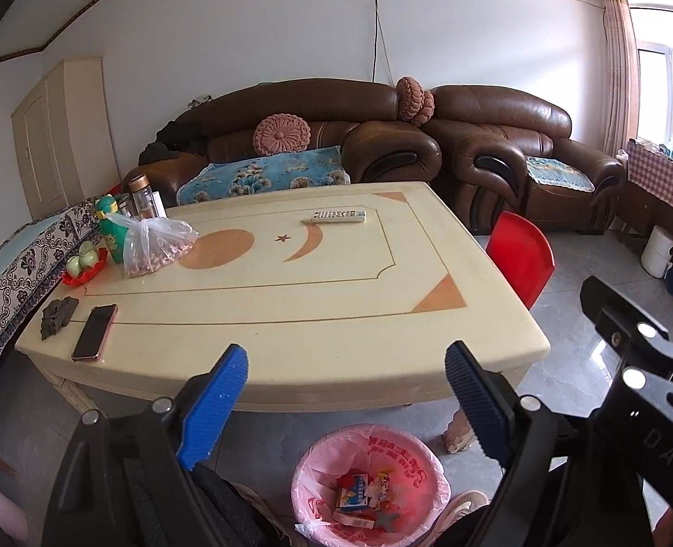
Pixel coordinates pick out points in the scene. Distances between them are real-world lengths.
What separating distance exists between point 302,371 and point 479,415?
0.320 meters

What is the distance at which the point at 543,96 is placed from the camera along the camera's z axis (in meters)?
1.671

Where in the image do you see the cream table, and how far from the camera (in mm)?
[302, 298], 502 mm

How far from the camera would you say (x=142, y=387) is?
379mm

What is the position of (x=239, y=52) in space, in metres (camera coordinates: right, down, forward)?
(-0.773, -1.695, 1.633)

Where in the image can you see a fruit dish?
(84,266)

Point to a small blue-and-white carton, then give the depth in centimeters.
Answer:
(356, 491), 51.5 centimeters

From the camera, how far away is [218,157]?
5.737 feet

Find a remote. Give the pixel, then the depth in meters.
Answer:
[339,215], 0.735 meters

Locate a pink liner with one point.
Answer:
(412,456)

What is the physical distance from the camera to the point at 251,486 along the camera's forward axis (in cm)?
59.2

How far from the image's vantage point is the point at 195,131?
5.471 ft

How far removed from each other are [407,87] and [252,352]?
76.84 inches

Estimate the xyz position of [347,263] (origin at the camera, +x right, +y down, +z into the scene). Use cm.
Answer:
(2.3, -2.1, 58.5)

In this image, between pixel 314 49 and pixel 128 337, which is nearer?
pixel 128 337

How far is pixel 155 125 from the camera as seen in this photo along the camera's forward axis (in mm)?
1915

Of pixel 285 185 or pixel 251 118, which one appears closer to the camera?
pixel 285 185

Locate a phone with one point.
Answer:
[95, 325]

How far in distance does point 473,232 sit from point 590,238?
1037mm

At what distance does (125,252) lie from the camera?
589 millimetres

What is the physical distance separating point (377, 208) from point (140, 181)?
0.727 m

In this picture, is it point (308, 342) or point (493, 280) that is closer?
point (308, 342)

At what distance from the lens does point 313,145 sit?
5.541ft
